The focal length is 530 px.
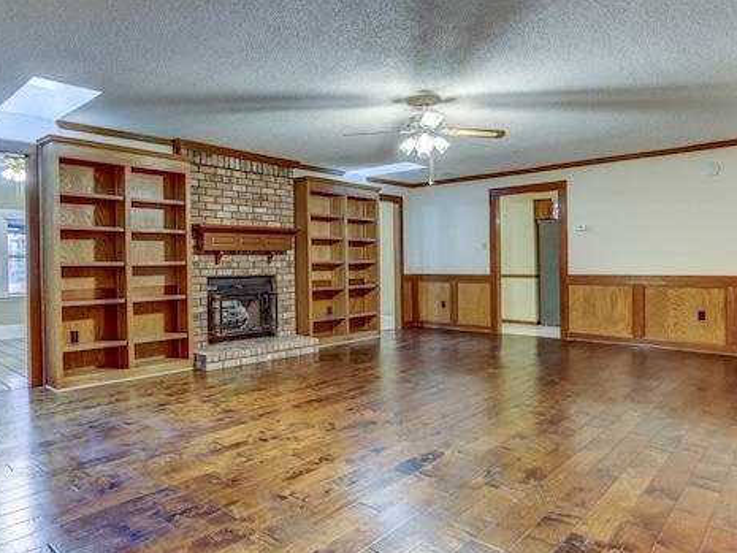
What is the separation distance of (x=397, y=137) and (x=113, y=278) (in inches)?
127

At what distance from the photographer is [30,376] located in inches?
181

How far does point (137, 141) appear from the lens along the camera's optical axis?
17.3ft

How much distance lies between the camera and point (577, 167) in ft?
23.8

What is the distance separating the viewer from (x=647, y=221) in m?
6.79

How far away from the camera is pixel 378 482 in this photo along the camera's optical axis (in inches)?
104

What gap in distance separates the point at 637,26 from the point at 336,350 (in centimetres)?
459

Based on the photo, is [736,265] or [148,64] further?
[736,265]

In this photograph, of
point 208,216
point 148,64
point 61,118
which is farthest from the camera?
point 208,216

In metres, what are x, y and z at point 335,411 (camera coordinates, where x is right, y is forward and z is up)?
(-0.25, 3.88, -0.98)

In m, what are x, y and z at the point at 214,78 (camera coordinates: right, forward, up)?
(-1.10, 3.64, 1.41)

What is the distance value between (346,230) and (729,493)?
5.28m

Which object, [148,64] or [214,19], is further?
[148,64]

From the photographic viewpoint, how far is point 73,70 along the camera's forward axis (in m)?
3.39

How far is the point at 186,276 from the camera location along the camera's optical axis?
5.43 m

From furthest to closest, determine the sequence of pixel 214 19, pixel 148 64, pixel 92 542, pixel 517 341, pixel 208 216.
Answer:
pixel 517 341, pixel 208 216, pixel 148 64, pixel 214 19, pixel 92 542

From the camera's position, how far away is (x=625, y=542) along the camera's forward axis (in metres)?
2.13

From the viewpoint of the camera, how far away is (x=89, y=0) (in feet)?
8.25

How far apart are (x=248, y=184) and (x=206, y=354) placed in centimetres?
210

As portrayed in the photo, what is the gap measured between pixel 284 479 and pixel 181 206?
142 inches

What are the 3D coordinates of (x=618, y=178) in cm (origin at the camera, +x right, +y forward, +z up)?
(320, 698, 127)

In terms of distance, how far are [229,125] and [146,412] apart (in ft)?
8.89

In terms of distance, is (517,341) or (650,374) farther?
(517,341)
